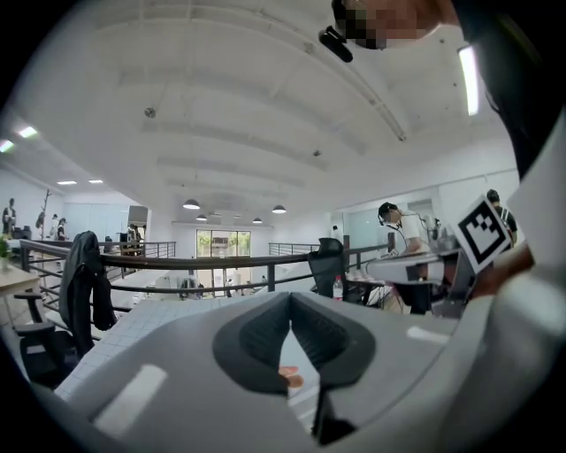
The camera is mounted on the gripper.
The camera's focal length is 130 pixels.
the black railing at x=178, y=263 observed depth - 0.76 m
